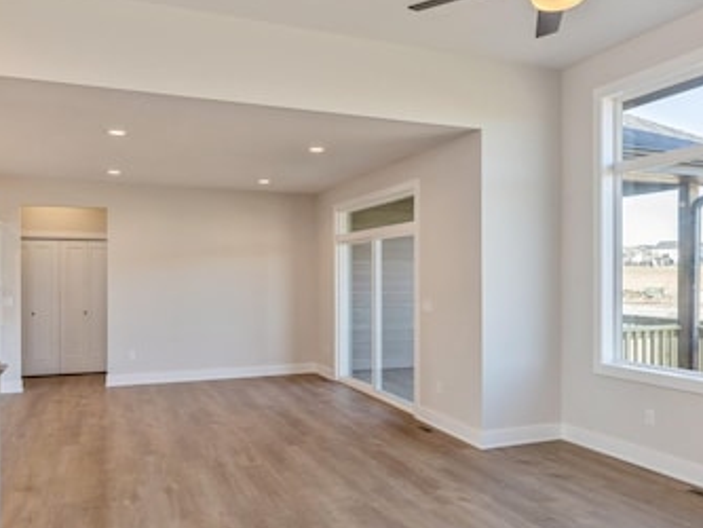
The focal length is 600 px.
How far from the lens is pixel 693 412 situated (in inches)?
158

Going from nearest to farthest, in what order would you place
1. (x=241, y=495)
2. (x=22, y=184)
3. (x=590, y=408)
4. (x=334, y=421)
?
1. (x=241, y=495)
2. (x=590, y=408)
3. (x=334, y=421)
4. (x=22, y=184)

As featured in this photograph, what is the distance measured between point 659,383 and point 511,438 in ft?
4.25

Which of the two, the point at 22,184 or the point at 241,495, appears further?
the point at 22,184

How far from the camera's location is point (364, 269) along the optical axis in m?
7.56

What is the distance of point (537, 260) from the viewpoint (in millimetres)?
5101

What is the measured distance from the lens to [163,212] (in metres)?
8.14

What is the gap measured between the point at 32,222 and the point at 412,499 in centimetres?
745

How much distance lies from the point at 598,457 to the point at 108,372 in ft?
19.8

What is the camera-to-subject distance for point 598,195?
4793mm

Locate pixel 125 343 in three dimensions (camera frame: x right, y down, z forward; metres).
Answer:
(-2.97, 1.05, 7.93)

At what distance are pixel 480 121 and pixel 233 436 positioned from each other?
137 inches

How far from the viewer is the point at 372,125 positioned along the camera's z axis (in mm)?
4836

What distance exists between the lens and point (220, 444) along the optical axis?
510 cm

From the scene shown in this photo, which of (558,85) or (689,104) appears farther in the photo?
(558,85)

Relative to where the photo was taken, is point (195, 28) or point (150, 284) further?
point (150, 284)

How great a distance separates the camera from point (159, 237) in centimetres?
812

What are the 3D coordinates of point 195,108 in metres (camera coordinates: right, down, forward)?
(-1.12, -1.12, 4.34)

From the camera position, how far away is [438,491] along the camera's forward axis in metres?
3.95

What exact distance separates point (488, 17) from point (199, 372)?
6.07m

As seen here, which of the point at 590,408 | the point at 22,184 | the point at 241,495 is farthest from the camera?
the point at 22,184

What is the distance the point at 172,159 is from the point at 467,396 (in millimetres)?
3815

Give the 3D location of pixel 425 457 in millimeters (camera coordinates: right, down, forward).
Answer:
(588, 1529, 4681)
